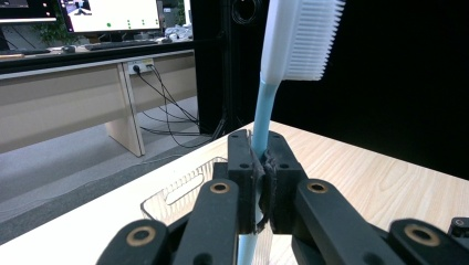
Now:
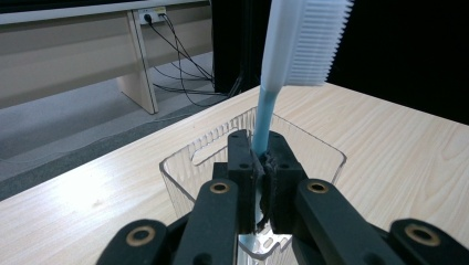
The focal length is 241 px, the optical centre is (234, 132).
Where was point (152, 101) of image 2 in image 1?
[139, 143]
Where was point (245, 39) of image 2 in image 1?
[225, 85]
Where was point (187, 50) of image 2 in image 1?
[173, 95]
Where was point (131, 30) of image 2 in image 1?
[120, 79]
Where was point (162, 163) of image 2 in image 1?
[142, 204]
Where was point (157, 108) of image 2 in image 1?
[144, 151]
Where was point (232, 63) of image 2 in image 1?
[215, 106]
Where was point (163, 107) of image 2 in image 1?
[150, 149]
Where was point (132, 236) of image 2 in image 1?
on the gripper
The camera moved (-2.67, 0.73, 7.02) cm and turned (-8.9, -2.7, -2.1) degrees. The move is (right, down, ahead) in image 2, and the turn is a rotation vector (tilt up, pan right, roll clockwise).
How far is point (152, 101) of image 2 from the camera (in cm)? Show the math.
In image 1: (139, 143)
Lens distortion: small
With the camera's turn undone = (139, 143) rotated by (8.9, 2.7, 2.1) degrees = (152, 102)
Parallax in y = 102 - 101 = 1 px, too small to triangulate
Estimated depth ≈ 152.2 cm
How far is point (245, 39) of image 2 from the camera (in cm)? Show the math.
In image 1: (225, 85)
Lens distortion: small
With the camera's turn undone = (225, 85) rotated by (8.9, 2.7, 2.1) degrees = (239, 45)
Parallax in x = 239 - 245 = -6 px, too small to triangulate
Estimated depth ≈ 128.5 cm
